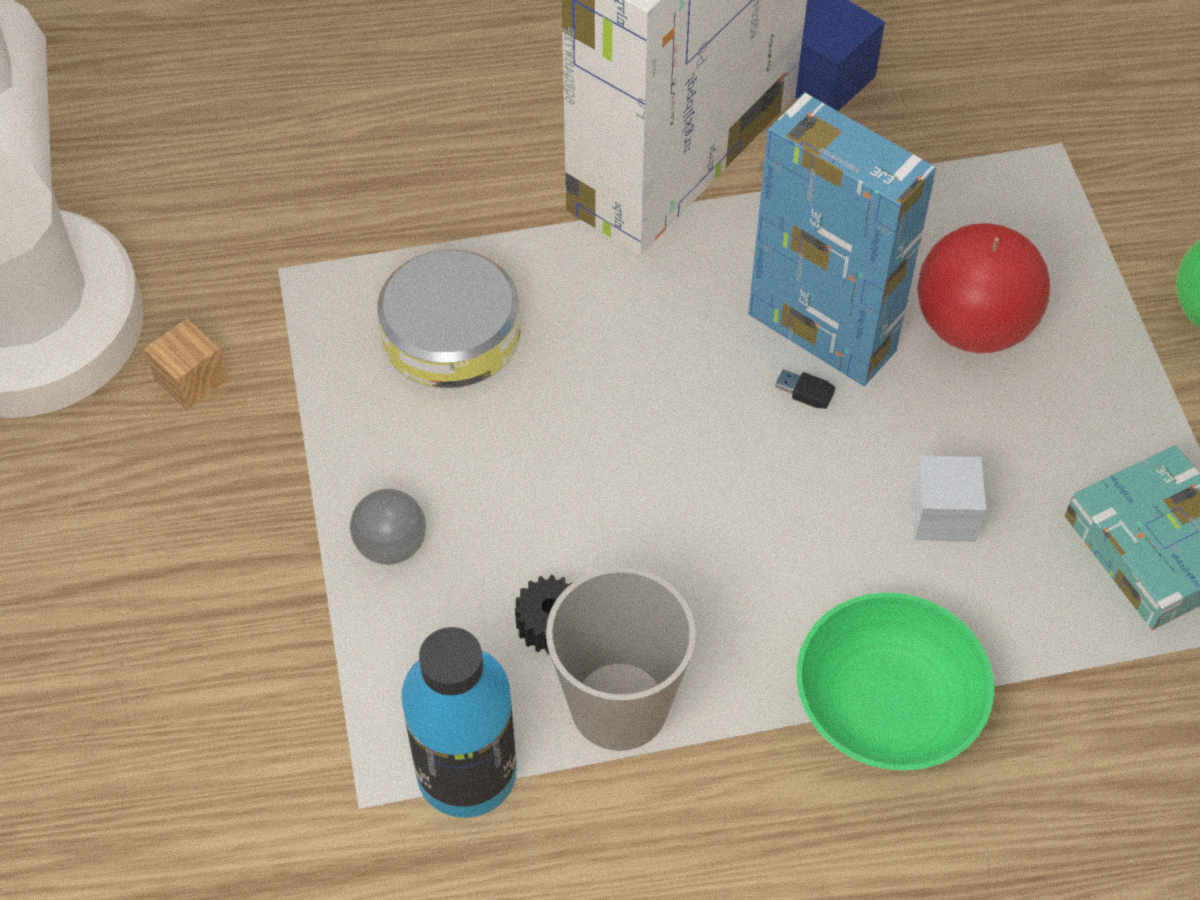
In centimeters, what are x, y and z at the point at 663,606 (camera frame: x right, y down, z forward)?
(3.3, 8.1, 100.6)

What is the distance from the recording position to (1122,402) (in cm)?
116.1

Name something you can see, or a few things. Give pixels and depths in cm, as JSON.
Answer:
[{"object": "can", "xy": [449, 318], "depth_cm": 115.1}, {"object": "USB stick", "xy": [806, 388], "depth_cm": 115.5}]

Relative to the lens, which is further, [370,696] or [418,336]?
[418,336]

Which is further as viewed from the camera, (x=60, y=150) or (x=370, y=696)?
(x=60, y=150)

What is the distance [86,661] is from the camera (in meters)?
1.07

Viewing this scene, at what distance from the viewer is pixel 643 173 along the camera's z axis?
115.6cm

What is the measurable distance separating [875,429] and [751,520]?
0.10m

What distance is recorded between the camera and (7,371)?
1.13m

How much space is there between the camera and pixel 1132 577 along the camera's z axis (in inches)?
42.19

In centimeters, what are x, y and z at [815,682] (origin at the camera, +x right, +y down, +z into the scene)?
(11.6, 12.5, 104.2)

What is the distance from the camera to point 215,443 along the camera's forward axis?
1.15m

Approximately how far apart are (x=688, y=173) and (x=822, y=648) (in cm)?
33.2

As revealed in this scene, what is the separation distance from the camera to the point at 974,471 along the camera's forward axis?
43.00 inches

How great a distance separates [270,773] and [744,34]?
517mm

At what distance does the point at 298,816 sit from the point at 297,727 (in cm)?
5.1

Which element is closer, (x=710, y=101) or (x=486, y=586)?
(x=486, y=586)

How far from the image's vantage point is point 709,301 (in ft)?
3.94
